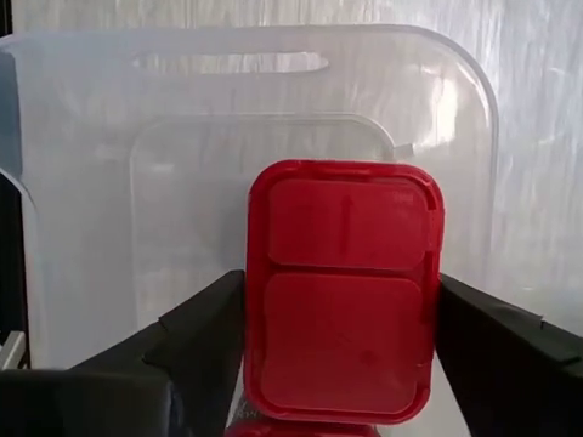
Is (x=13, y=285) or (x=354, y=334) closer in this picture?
(x=354, y=334)

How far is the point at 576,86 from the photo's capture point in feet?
0.547

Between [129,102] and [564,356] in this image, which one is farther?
[129,102]

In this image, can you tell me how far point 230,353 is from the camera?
0.298ft

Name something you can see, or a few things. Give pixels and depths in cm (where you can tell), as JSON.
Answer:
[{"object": "clear tray", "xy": [222, 73]}, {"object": "red-topped tin", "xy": [341, 302], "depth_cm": 9.4}]

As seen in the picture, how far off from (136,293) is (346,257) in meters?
0.133

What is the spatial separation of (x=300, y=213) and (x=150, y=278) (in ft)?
0.399

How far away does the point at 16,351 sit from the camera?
190 millimetres

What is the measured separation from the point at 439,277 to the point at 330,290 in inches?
1.08

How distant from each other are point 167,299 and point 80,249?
48mm

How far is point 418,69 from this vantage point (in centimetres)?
17.1

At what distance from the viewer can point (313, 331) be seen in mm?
95

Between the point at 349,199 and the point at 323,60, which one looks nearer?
the point at 349,199

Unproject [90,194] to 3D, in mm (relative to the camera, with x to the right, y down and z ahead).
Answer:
(-95, -11, 186)

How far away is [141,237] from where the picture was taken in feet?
0.613

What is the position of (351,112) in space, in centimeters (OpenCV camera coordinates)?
(2.7, -4.7, 17.5)

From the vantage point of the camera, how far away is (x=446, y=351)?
94 millimetres

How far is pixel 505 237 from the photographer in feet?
0.575
